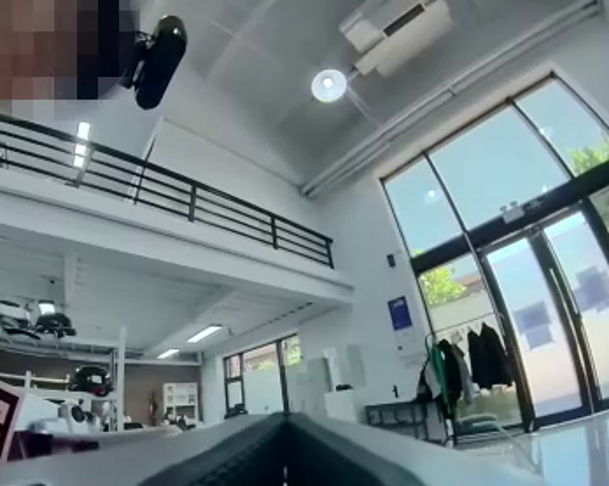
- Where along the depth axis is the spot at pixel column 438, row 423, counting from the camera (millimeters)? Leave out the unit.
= 2626
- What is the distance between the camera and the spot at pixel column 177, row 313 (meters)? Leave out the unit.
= 4.015
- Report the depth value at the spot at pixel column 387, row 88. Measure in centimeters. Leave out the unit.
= 445.4
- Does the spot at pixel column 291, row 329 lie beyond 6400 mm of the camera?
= No.
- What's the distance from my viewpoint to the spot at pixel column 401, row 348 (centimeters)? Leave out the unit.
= 334.1
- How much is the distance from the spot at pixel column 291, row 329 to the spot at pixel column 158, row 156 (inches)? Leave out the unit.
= 148.1
